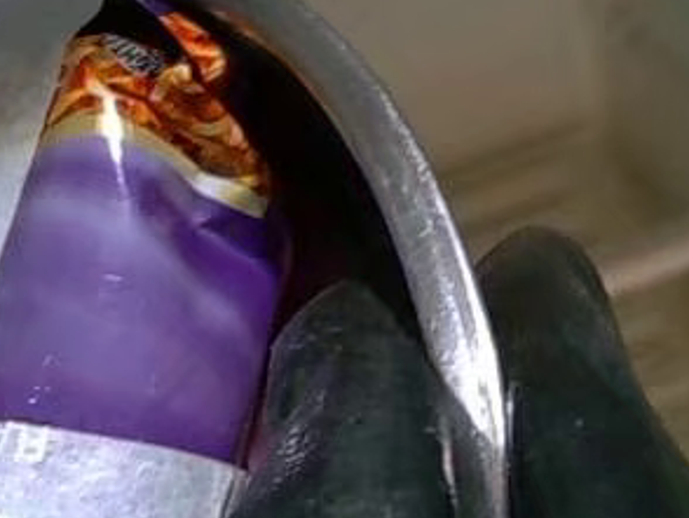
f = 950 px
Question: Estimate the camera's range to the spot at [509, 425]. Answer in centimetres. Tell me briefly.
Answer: The spot at [509, 425] lies at roughly 7 cm from the camera.

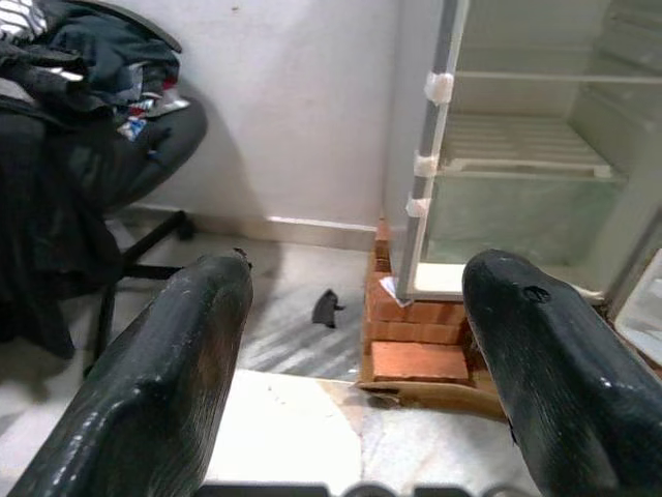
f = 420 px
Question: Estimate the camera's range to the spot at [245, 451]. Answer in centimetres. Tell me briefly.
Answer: The spot at [245, 451] lies at roughly 83 cm from the camera.

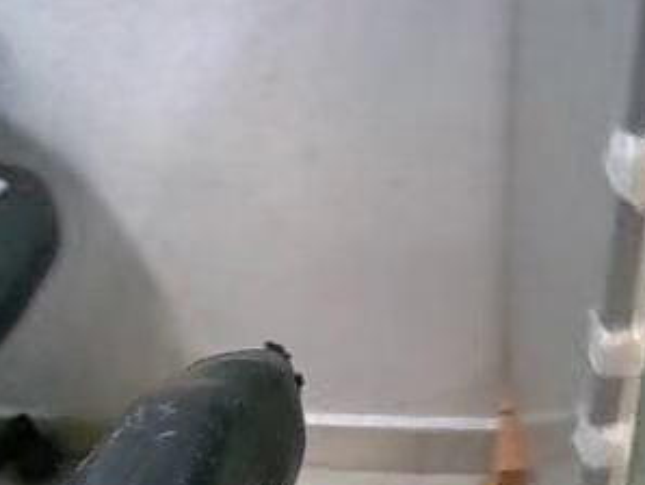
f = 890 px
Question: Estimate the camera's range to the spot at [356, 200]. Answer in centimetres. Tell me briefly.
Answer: The spot at [356, 200] lies at roughly 101 cm from the camera.

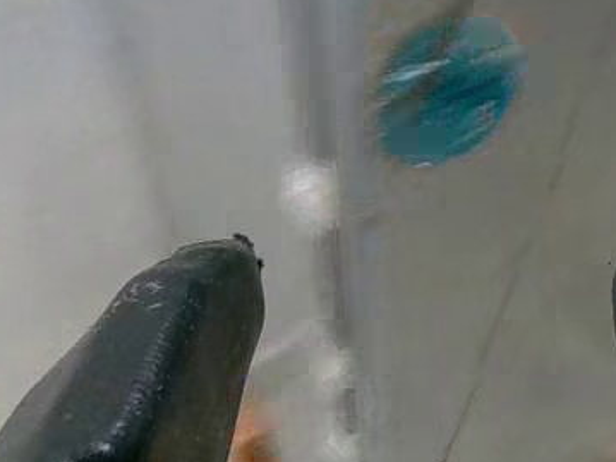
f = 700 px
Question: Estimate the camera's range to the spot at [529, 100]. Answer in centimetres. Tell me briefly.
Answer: The spot at [529, 100] lies at roughly 32 cm from the camera.

